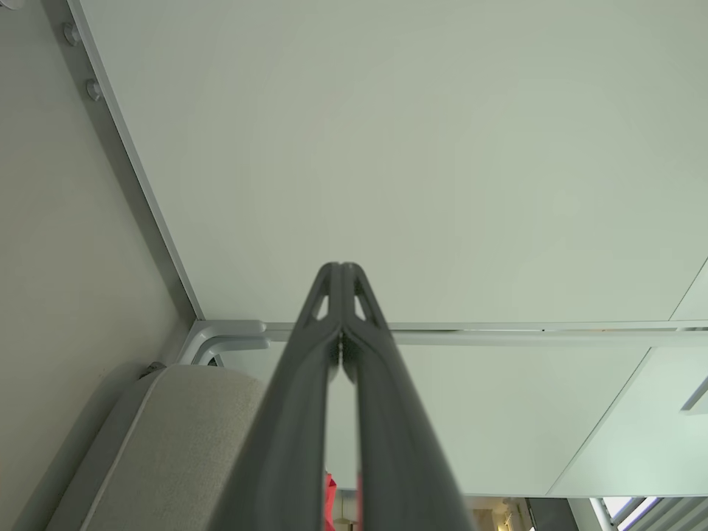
pixel (172,312) depth estimate = 92.8 centimeters.
distance from camera to pixel (641,238) = 72.0 centimeters.
pixel (46,361) distance from lens = 53.7 centimeters.
pixel (571,271) range from camera = 77.0 centimeters.
pixel (340,160) distance from viewpoint = 68.9 centimeters.
depth reading for pixel (276,136) = 67.4 centimeters.
